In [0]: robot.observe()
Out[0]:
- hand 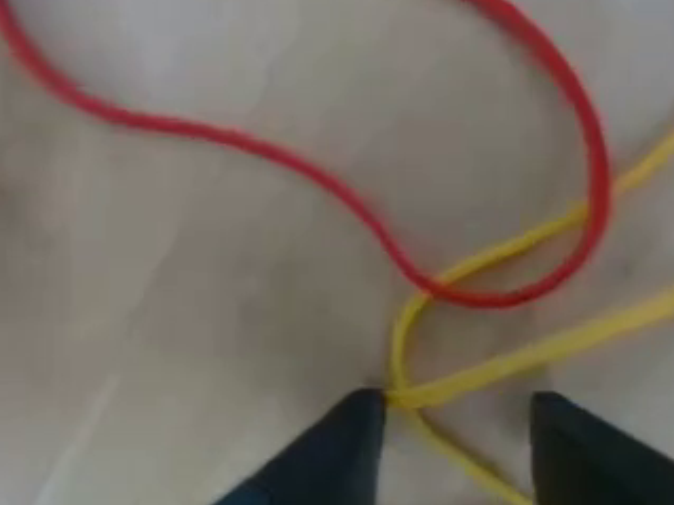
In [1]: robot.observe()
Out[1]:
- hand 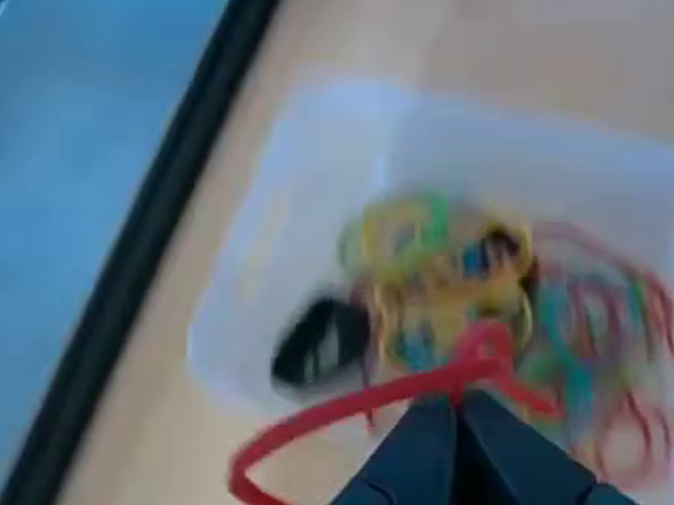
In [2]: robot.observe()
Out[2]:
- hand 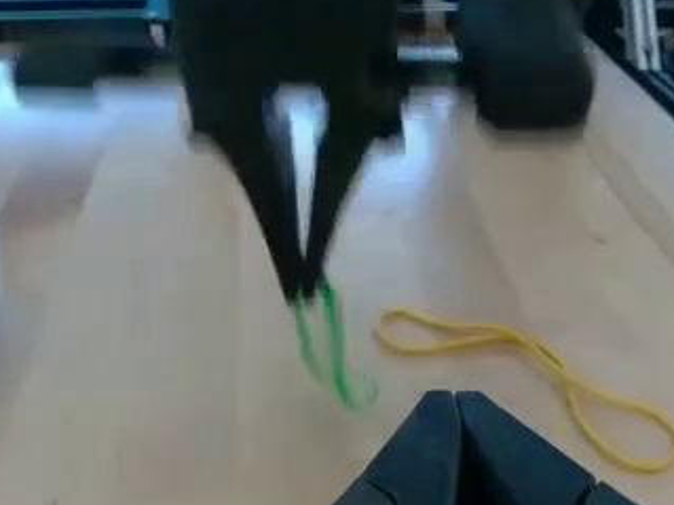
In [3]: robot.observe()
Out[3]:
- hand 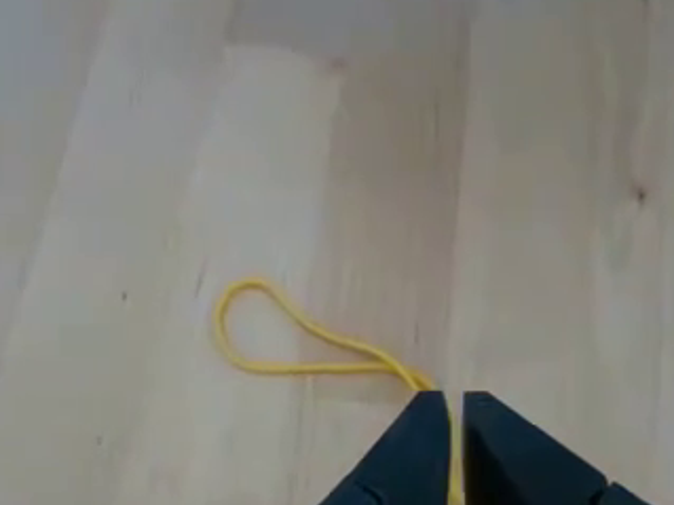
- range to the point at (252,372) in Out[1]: 33.8 cm
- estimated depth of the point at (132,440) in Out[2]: 27.6 cm
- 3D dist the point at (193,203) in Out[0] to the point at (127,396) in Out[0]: 2.9 cm
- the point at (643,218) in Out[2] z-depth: 40.7 cm
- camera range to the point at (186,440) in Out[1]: 33.4 cm
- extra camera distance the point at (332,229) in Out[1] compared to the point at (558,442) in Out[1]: 7.0 cm
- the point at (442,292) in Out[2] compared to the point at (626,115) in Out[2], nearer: the point at (442,292) in Out[2]
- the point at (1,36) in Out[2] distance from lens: 65.1 cm
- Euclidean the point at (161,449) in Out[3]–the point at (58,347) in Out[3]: 4.9 cm
